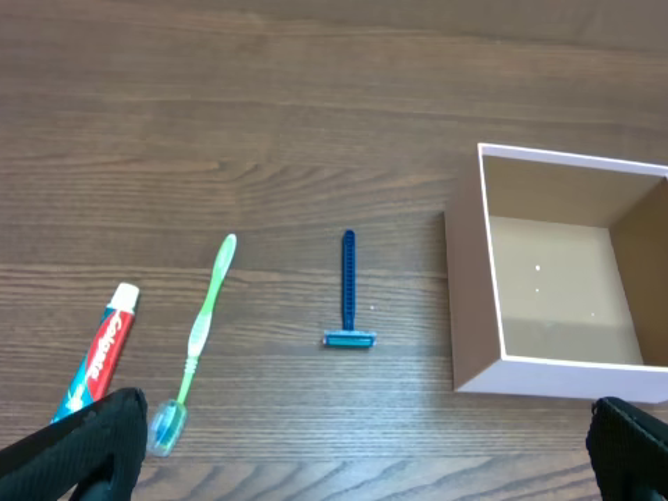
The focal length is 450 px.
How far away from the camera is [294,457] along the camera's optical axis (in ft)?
1.12

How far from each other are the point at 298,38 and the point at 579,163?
37.8 centimetres

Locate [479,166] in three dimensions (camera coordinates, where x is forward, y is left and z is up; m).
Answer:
(0.361, -0.119, 0.069)

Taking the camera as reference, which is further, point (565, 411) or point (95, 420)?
point (565, 411)

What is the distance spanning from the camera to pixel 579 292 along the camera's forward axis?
42.5 centimetres

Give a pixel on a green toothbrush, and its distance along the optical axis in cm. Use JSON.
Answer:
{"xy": [199, 334], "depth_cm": 38.0}

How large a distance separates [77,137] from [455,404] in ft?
1.46

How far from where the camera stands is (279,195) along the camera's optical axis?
456 millimetres

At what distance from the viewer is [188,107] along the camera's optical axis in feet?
1.66

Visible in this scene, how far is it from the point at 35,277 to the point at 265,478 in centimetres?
25.4

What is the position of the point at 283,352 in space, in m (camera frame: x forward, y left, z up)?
(0.380, 0.041, -0.085)

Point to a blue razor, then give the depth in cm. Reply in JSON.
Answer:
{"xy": [348, 294], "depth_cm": 40.4}

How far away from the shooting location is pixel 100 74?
0.52 metres

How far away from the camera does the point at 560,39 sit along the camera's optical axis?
2.011 feet

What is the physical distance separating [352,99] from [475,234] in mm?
255

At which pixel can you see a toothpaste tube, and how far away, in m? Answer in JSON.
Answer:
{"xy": [98, 365], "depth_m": 0.350}

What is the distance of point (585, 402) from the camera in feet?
1.23

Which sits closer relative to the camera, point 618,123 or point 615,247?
point 615,247

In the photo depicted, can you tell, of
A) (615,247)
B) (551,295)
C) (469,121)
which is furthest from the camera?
(469,121)

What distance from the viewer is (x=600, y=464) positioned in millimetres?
87
